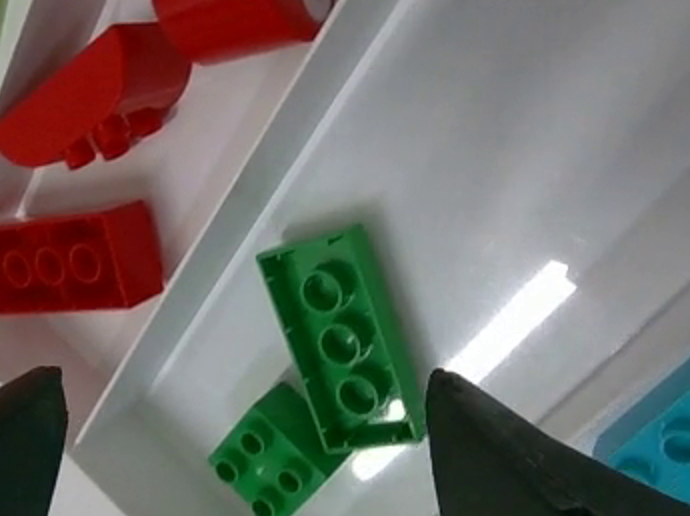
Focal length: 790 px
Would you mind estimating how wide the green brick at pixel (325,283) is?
3.3 cm, roughly.
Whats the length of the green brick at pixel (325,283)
Around 6.3 cm, longest side.
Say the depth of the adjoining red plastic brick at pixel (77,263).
The camera is 25.3 cm from the adjoining red plastic brick at pixel (77,263).
